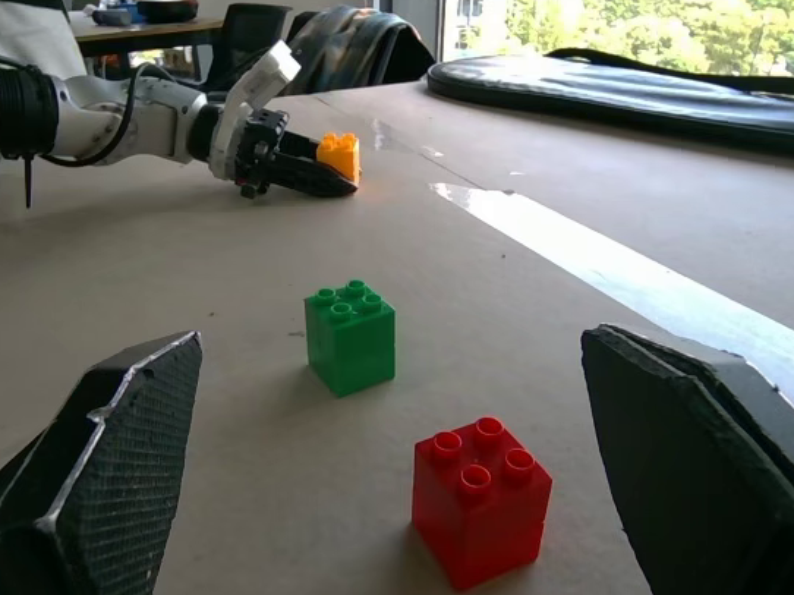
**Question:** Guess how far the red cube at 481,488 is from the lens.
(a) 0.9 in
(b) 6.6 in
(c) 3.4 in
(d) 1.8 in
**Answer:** b

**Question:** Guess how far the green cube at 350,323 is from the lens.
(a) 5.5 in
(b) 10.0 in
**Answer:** b

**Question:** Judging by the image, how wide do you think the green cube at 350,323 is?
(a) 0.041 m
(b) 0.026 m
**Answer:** a

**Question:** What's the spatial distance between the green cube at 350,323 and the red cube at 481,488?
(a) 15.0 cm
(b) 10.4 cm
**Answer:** b

